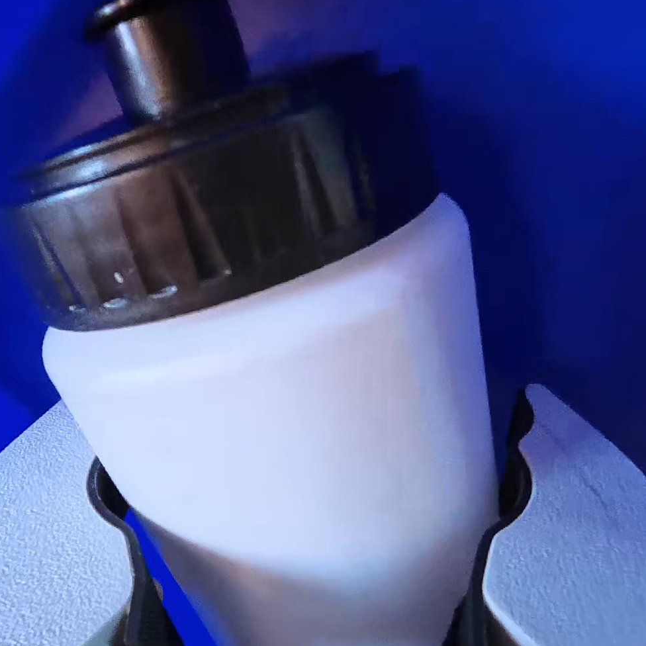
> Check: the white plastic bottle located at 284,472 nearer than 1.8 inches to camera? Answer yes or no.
No
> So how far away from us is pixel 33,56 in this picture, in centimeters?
13.2
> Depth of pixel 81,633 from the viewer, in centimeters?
6.0
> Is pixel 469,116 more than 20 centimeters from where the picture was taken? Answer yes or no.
No
